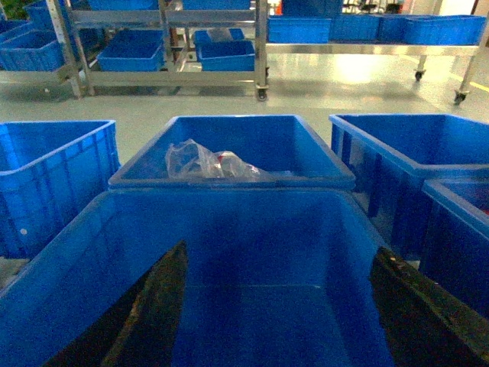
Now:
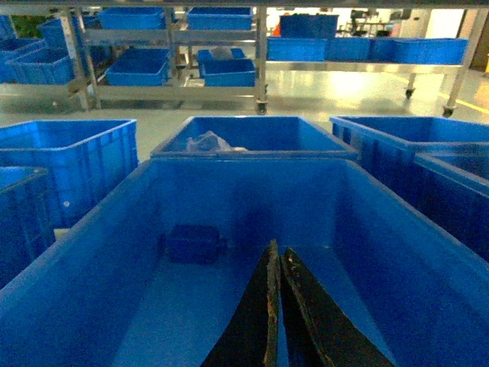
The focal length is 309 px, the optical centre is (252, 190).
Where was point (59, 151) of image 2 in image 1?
[9, 174]
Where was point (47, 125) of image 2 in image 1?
[19, 127]
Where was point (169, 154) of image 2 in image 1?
[129, 184]
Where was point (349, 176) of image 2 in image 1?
[343, 215]
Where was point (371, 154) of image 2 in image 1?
[374, 168]
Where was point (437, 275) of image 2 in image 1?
out of view
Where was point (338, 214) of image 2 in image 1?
[331, 255]
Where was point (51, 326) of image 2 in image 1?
out of view
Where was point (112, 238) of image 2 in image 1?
[31, 326]
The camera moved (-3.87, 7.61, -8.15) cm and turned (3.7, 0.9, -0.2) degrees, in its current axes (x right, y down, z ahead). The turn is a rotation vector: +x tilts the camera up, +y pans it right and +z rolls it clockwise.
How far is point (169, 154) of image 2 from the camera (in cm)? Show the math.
Match in image 1: (129, 184)
Lens distortion: small
With the camera's turn undone = (129, 184) rotated by (-3.7, -0.9, 0.2) degrees = (123, 204)
Parallax in y = 204 - 154 = 50 px
Pixels from centre = 204 - 190 = 14 px
Depth = (focal length × move down - pixels from centre × move ahead) / parallax = (309 × 7.61 - 14 × (-8.15)) / 50 = (2351.49 - (-114.1)) / 50 = 2465.59 / 50 = 49.3 cm
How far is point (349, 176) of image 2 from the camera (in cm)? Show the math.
Match in image 1: (343, 215)
Lens distortion: small
With the camera's turn undone = (343, 215) rotated by (-3.7, -0.9, 0.2) degrees = (338, 235)
Parallax in y = 235 - 176 = 59 px
Pixels from centre = 235 - 190 = 45 px
Depth = (focal length × move down - pixels from centre × move ahead) / parallax = (309 × 7.61 - 45 × (-8.15)) / 59 = (2351.49 - (-366.75)) / 59 = 2718.24 / 59 = 46.1 cm
